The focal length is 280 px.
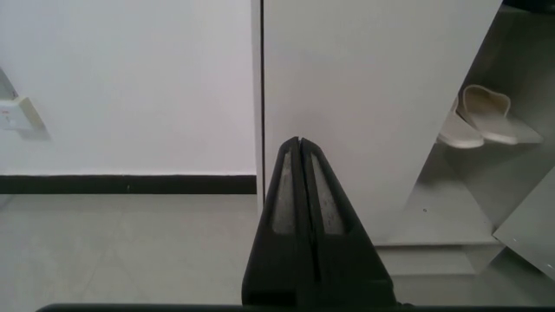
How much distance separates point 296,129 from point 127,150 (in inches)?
21.96

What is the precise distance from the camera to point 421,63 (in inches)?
12.87

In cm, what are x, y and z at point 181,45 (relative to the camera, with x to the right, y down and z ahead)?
(-19.1, -23.4, 57.8)

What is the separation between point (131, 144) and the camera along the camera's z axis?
736 mm

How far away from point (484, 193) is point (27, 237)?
3.658ft

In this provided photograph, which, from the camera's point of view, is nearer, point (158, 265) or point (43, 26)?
point (43, 26)

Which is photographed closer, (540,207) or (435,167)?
(540,207)

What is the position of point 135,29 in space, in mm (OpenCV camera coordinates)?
(-275, -258, 559)

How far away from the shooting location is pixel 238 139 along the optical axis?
726 mm

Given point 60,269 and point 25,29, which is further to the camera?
point 60,269

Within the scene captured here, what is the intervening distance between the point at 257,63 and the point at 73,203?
2.564 feet

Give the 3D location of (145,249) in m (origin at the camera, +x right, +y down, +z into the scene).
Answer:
(-0.325, 0.222, 0.709)

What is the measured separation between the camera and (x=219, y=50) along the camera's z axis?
584 mm

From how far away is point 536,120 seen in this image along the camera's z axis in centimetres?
50.5

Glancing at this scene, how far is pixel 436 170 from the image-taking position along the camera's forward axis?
728mm

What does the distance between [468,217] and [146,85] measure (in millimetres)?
771

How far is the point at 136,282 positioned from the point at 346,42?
662 millimetres

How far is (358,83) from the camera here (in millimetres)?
339

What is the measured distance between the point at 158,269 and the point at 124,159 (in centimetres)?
30.5

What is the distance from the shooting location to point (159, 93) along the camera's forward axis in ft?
2.118

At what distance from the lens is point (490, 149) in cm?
60.4
